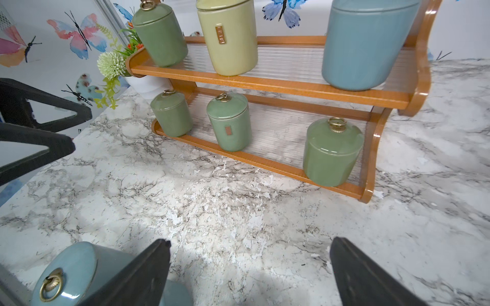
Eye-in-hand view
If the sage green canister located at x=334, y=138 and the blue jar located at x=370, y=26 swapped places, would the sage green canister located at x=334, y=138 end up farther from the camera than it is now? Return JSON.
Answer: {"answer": "no"}
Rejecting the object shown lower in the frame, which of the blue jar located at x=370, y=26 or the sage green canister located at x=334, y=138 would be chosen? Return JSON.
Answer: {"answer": "the blue jar"}
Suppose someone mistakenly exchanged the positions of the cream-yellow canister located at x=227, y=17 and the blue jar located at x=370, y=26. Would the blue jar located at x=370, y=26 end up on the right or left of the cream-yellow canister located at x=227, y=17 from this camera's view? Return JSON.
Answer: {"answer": "left"}
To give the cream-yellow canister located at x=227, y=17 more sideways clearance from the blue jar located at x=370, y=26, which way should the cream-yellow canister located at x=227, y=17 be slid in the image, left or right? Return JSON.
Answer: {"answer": "left"}
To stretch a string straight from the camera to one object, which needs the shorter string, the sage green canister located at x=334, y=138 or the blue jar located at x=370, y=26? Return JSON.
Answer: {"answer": "the blue jar"}
